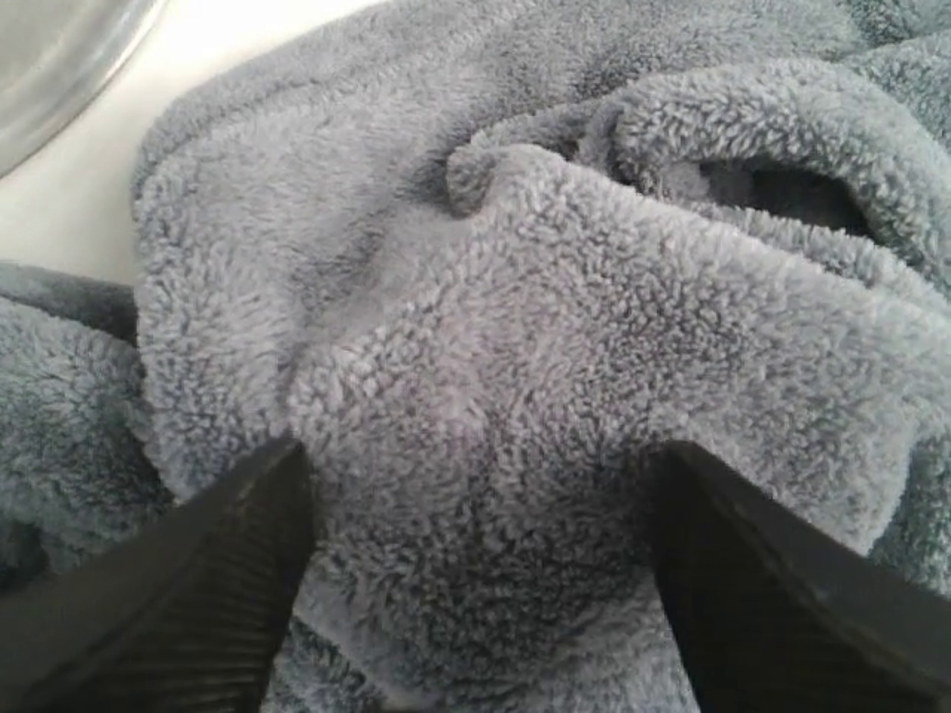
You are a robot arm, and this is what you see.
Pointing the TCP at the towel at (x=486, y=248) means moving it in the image up.
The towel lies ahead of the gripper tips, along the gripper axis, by 0.8 inches.
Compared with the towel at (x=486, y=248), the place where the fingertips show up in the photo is lower.
